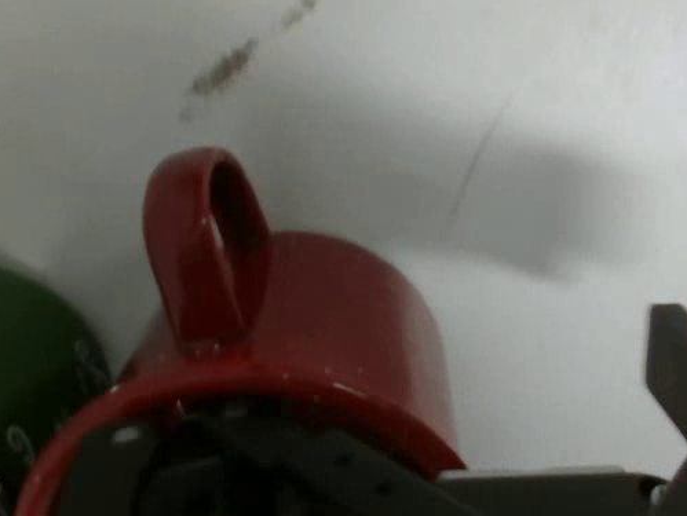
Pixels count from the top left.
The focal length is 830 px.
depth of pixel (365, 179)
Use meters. 0.229
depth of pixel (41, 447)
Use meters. 0.193
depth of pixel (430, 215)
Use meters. 0.232
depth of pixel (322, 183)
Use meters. 0.230
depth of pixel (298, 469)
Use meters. 0.115
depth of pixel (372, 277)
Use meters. 0.211
